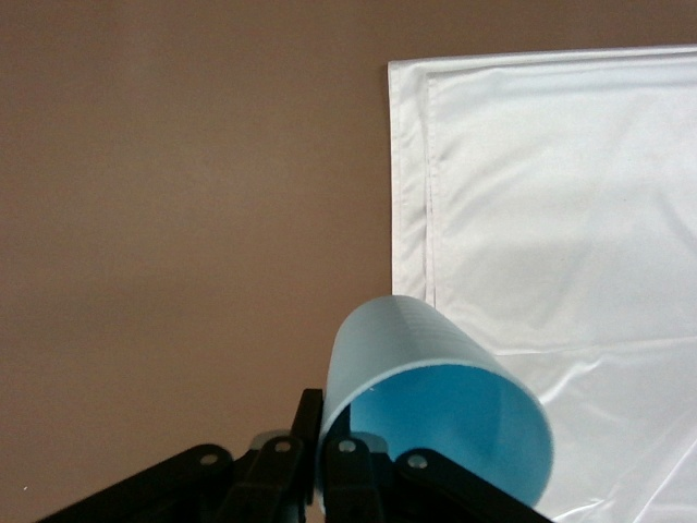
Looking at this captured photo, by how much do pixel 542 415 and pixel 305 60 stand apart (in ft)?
1.554

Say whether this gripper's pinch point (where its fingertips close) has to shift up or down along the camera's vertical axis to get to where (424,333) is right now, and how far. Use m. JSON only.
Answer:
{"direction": "up", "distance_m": 0.039}

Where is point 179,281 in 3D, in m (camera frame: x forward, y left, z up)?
(0.539, 0.221, -0.020)

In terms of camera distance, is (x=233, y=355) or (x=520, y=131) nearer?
(x=520, y=131)

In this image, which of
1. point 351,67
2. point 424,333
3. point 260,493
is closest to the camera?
point 260,493

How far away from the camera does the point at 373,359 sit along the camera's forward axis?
0.442 feet

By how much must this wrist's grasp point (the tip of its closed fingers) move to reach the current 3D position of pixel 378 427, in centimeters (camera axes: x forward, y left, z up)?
(3.2, -2.3, -1.3)

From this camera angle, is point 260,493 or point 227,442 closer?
point 260,493

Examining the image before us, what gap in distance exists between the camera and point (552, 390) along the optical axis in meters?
0.557

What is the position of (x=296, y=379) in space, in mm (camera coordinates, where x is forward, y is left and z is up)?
(560, 73, -151)

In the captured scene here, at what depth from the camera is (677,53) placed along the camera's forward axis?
1.588ft

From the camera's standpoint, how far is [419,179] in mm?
513

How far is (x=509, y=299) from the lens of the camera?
0.537 meters

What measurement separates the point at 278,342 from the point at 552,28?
502 mm

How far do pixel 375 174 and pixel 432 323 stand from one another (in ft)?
1.219

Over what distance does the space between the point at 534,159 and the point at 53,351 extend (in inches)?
26.12

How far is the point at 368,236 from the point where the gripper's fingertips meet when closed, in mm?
377

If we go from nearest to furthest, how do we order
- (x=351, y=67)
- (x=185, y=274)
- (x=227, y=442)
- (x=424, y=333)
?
(x=424, y=333)
(x=351, y=67)
(x=185, y=274)
(x=227, y=442)

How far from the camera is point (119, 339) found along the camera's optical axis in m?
0.552

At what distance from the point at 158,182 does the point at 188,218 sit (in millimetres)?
56

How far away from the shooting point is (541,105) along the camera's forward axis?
495mm

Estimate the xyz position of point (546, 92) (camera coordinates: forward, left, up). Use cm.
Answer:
(49.2, -22.8, 20.5)

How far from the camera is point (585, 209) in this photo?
51.7 cm

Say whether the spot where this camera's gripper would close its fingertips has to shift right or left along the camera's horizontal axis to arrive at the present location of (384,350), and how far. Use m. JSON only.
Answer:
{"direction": "right", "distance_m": 0.021}

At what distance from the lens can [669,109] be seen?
49.5 centimetres

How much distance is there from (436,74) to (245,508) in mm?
501

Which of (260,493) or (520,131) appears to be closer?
(260,493)
